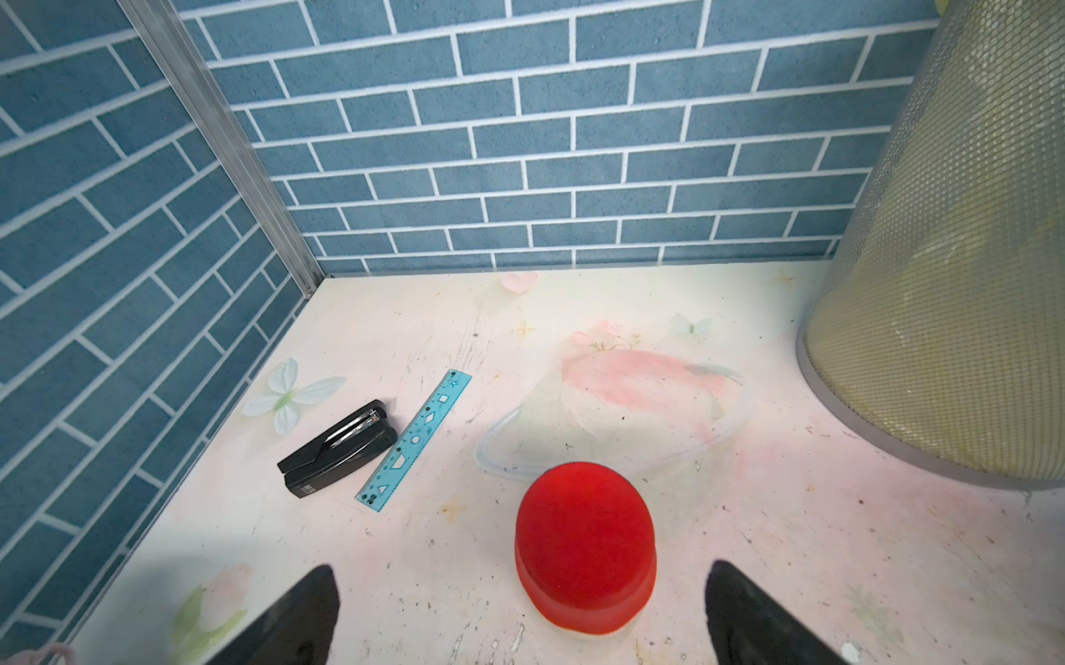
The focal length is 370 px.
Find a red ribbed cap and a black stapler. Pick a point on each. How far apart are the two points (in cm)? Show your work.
Red ribbed cap: at (584, 546), depth ~ 16.8 cm
Black stapler: at (336, 449), depth ~ 34.5 cm
Offset in the image plane ~ 19.9 cm
Depth offset = 34.5 - 16.8 = 17.7 cm
Distance = sqrt(offset in the image plane**2 + depth offset**2) = sqrt(19.9**2 + 17.7**2) = 26.6 cm
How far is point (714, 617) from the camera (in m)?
0.087
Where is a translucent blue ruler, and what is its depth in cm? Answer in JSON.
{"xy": [414, 441], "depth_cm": 36.8}
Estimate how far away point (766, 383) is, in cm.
37.0
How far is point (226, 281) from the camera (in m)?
0.496
